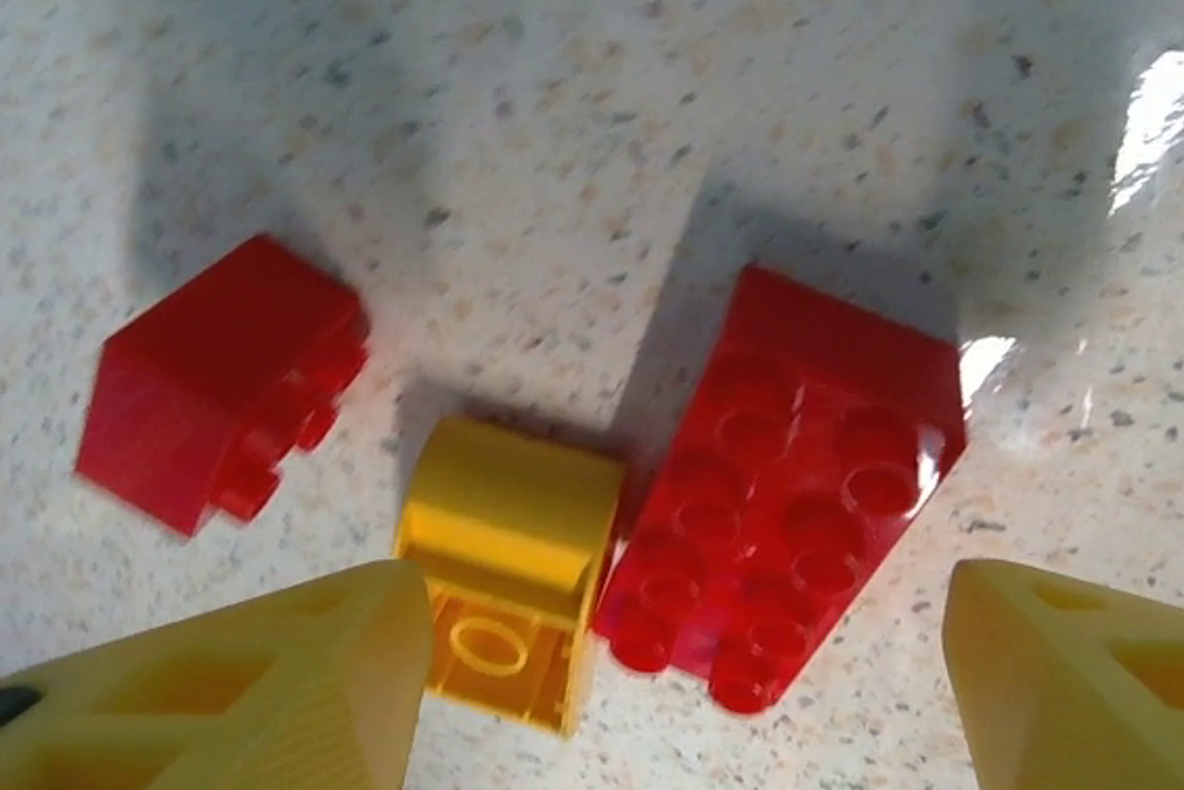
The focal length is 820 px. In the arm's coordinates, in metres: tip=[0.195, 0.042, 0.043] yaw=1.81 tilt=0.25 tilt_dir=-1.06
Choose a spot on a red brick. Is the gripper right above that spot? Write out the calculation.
Red brick: at (786, 487)
Spot straight below the gripper: (711, 511)
Gap right in the picture: about 0.009 m
Gap up in the picture: about 0.004 m
Picture right, in the arm's axes = (cos(yaw), sin(yaw)) = (cos(1.81), sin(1.81)) = (-0.237, 0.972)
Picture up, in the arm's axes = (-sin(yaw), cos(yaw)) = (-0.972, -0.237)
Move = gap right * picture right + gap up * picture up = 0.009 * (-0.237, 0.972) + 0.004 * (-0.972, -0.237) = (-0.006, 0.008) m
New position = tip + move = (0.195, 0.042) + (-0.006, 0.008) = (0.189, 0.050) m
Distance to move = sqrt((-0.006)^2 + 0.008^2) = 0.010 m
Lined up (within 0.02 m)? 0.010 < 0.02, so yes
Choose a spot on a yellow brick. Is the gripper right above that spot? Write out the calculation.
Yellow brick: at (503, 564)
Spot straight below the gripper: (711, 511)
Gap right in the picture: about -0.032 m
Gap up in the picture: about -0.021 m
Picture right, in the arm's axes = (cos(yaw), sin(yaw)) = (cos(1.81), sin(1.81)) = (-0.237, 0.972)
Picture up, in the arm's axes = (-sin(yaw), cos(yaw)) = (-0.972, -0.237)
Move = gap right * picture right + gap up * picture up = -0.032 * (-0.237, 0.972) + (-0.021) * (-0.972, -0.237) = (0.028, -0.026) m
New position = tip + move = (0.195, 0.042) + (0.028, -0.026) = (0.223, 0.016) m
Distance to move = sqrt(0.028^2 + (-0.026)^2) = 0.038 m
Lined up (within 0.02 m)? 0.038 >= 0.02, so no
